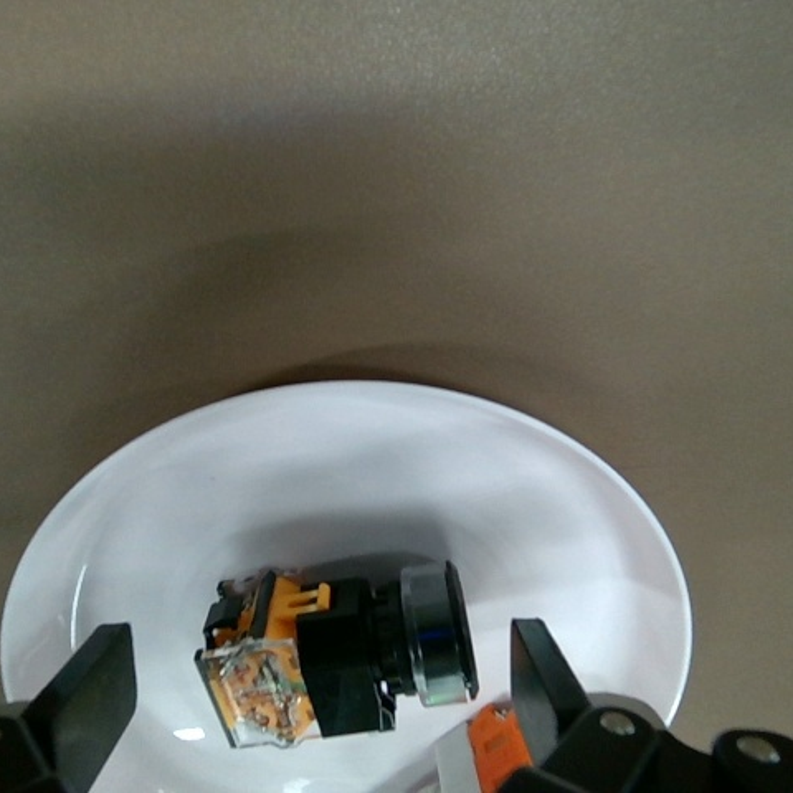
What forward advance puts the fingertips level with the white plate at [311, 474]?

~6 millimeters

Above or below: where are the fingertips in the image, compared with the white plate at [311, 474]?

below

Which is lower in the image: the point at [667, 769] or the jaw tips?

the point at [667, 769]

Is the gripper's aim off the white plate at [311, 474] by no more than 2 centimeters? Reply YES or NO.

NO

